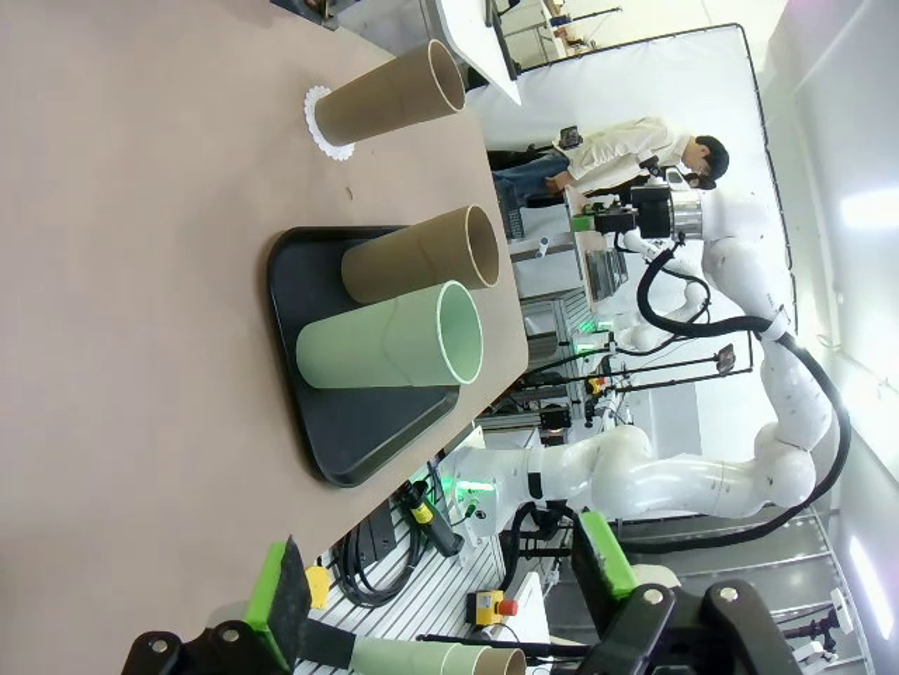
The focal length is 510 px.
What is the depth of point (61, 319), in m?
0.256
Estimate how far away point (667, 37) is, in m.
2.173
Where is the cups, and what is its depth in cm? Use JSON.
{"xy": [392, 333], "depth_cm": 40.5}
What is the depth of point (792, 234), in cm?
284.6
